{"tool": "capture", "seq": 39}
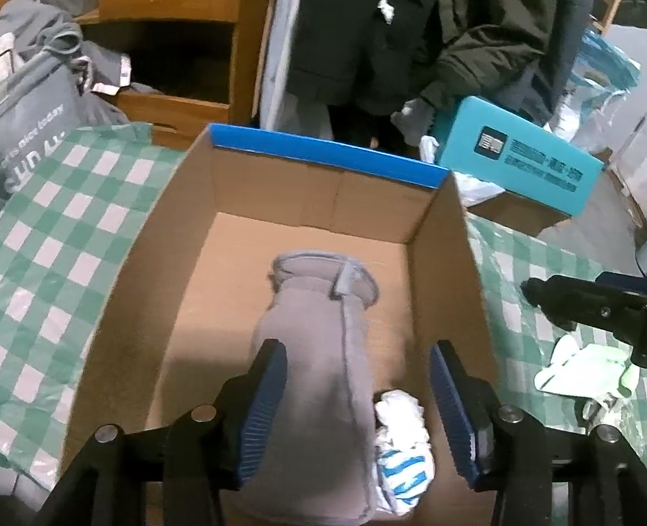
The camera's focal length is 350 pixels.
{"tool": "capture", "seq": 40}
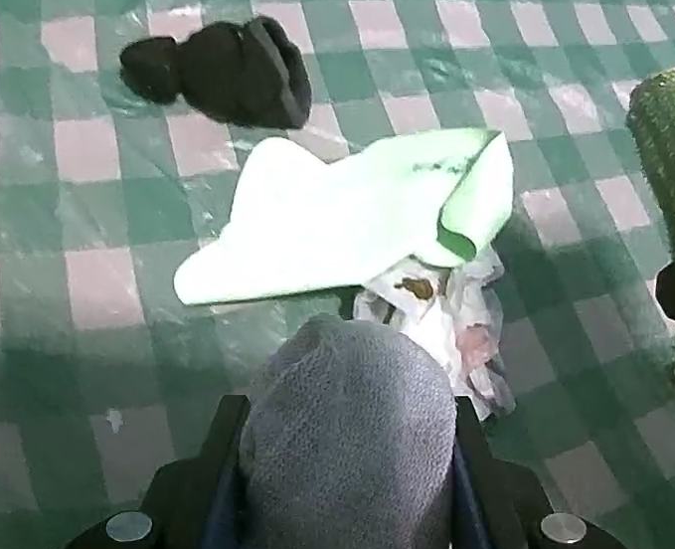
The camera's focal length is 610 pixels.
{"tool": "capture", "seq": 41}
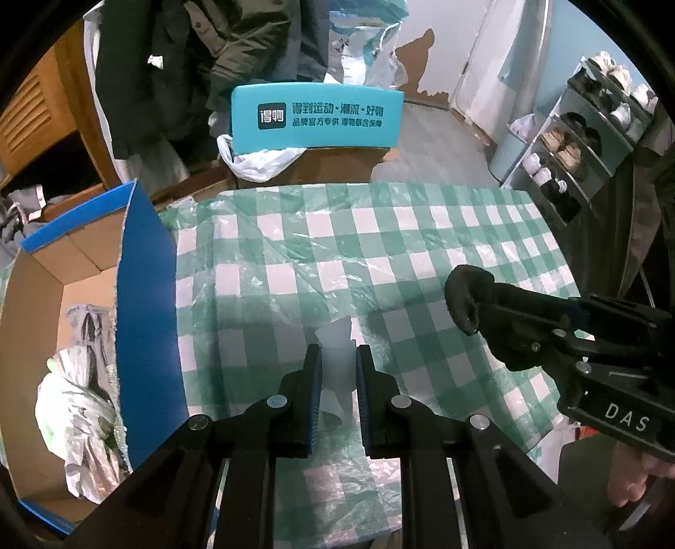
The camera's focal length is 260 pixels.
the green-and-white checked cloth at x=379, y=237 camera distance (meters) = 0.319
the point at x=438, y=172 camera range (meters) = 1.021
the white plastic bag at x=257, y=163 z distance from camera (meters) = 0.431
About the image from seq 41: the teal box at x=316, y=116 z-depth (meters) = 0.412
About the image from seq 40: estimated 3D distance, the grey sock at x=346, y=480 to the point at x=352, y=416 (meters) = 0.011
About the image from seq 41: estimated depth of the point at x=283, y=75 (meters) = 0.370
